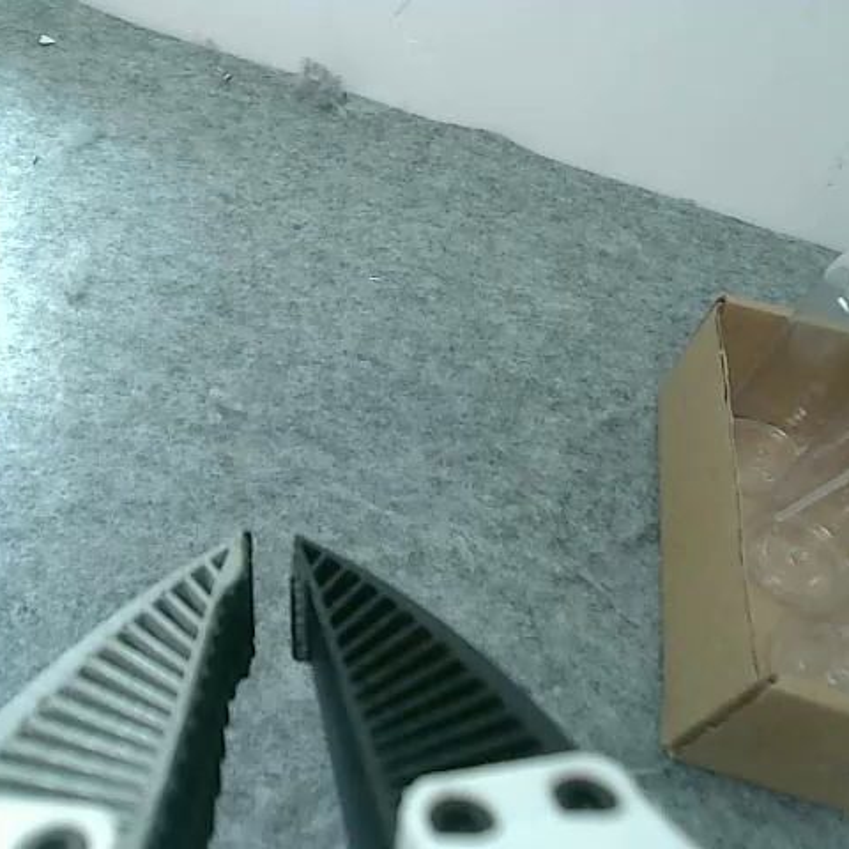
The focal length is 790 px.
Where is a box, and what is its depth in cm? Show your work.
Pixel: (701, 531)
Opposite edges: (784, 310), (784, 791)
Span in the image = 791 - 310 = 481 px
Physical span ≈ 17.7 cm
Distance = focal length × physical span / span in the image = 790 × 17.7 / 481 = 29.1 cm
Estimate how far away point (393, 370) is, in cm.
36.4
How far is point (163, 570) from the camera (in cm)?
28.1
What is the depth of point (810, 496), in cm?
32.3
